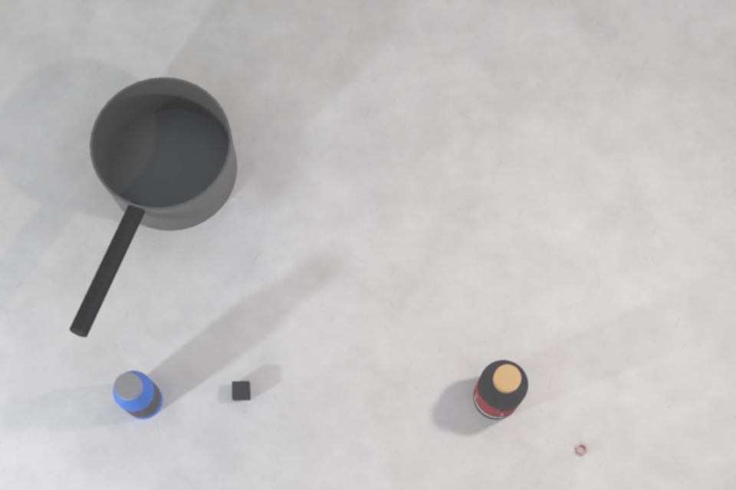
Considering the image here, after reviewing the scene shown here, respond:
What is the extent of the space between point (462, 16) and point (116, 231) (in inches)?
21.24

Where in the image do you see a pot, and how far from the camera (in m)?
(157, 168), 1.599 m

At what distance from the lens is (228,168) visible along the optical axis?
1.518 meters

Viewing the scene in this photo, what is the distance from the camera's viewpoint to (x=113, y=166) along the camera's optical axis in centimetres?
159.9

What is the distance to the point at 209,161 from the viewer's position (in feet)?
5.254

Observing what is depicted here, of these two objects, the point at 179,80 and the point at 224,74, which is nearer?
the point at 179,80

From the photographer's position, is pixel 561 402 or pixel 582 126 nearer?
pixel 561 402

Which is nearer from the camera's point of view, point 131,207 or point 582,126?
point 131,207

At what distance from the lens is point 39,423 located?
59.60 inches

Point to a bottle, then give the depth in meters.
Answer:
(500, 390), 1.397 meters

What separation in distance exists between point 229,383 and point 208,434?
6.6 centimetres

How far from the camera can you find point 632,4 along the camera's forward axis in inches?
65.57

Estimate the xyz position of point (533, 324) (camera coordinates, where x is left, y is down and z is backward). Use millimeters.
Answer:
(-204, 97, -1547)

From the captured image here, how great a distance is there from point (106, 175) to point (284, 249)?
240 millimetres

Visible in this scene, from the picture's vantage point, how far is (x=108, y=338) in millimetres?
1542

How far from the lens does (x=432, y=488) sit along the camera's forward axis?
4.897ft

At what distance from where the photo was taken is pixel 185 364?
153.4cm

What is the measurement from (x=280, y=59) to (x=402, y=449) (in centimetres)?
52.9

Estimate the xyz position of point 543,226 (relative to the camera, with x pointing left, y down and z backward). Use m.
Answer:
(-0.220, -0.024, -1.582)
